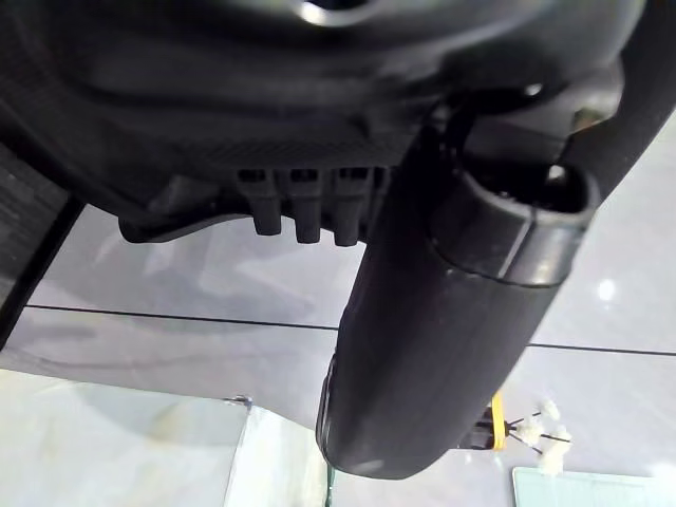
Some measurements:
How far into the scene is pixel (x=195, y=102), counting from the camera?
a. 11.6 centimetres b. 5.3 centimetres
b
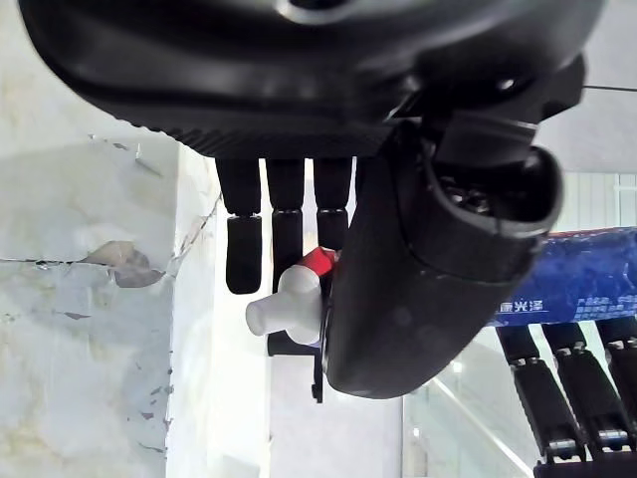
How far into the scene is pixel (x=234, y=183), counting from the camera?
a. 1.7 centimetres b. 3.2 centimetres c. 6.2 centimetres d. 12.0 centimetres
d
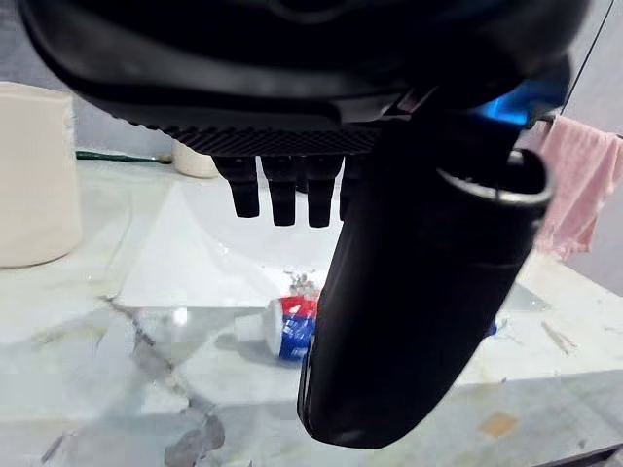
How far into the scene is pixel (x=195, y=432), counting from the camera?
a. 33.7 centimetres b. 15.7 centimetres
b
